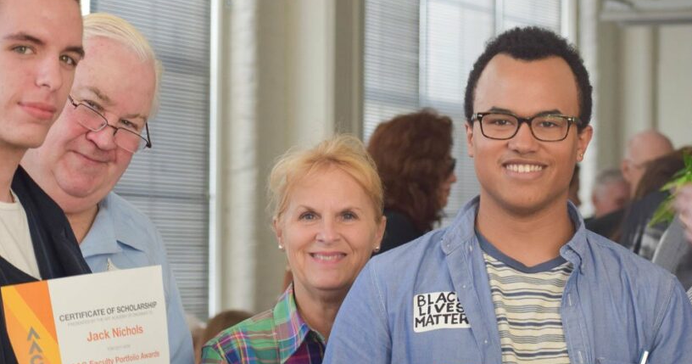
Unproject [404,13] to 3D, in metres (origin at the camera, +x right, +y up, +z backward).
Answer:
(0.50, 1.43, -9.22)

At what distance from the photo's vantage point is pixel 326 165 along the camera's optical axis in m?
3.13

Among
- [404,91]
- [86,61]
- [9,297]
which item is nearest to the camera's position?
[9,297]

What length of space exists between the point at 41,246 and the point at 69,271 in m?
0.09

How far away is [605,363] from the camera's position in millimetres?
2259

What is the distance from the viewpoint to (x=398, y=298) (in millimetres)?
2334

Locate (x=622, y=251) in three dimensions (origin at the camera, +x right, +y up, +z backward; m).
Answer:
(0.61, -0.15, -2.41)

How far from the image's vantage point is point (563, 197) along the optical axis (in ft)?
7.78

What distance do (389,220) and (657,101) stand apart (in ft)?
29.3

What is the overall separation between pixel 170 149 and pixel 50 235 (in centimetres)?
478

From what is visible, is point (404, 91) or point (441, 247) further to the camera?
point (404, 91)

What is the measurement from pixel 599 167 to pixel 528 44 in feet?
32.5

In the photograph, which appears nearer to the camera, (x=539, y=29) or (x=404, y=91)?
(x=539, y=29)

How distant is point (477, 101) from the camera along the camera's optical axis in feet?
7.74

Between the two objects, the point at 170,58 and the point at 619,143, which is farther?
the point at 619,143

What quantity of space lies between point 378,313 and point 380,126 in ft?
8.02

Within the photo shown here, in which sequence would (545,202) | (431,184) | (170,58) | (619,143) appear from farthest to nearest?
(619,143)
(170,58)
(431,184)
(545,202)

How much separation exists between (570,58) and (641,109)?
33.7 feet

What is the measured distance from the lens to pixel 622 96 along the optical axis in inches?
490

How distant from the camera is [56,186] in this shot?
2.77 m

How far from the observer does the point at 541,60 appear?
2.34 m

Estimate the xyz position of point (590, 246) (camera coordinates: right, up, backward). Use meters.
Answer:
(0.54, -0.14, -2.38)

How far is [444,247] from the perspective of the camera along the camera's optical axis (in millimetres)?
2393
